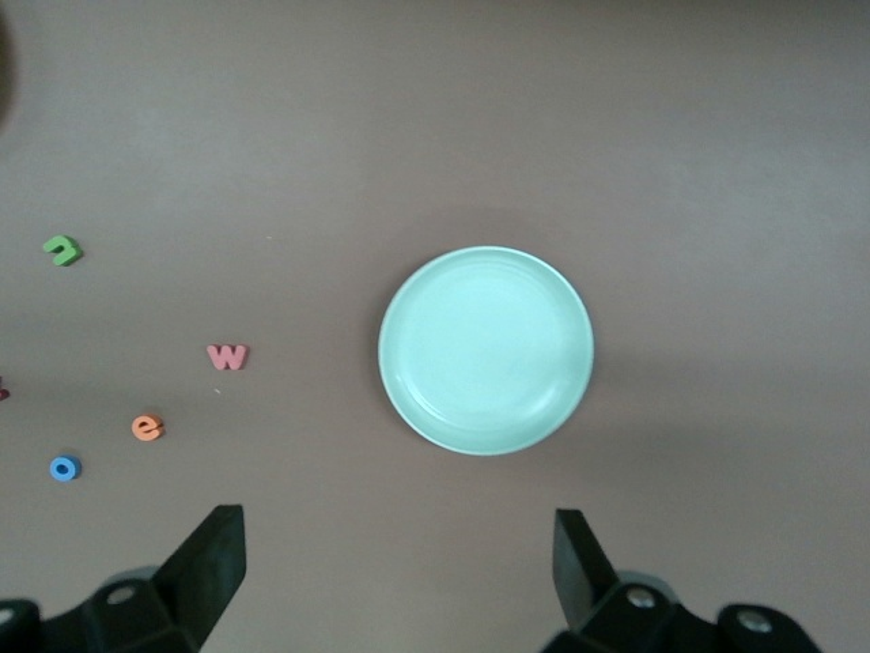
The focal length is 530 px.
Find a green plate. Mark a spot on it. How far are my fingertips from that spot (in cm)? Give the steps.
Where the fingertips would meet: pixel (403, 520), depth ≈ 16.4 cm
Green plate: pixel (485, 350), depth ≈ 50.9 cm
Ahead = object depth − fingertip depth = 50.9 − 16.4 = 34.5 cm
Right of the fingertips ≈ 5.7 cm
Down from the fingertips ≈ -3.9 cm
Straight-line distance = √(ahead² + right² + down²) = √(34.5² + 5.7² + (-3.9)²) = 35.2 cm
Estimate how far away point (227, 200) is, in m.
0.487
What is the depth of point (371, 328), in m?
0.509
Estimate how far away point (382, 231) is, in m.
0.494
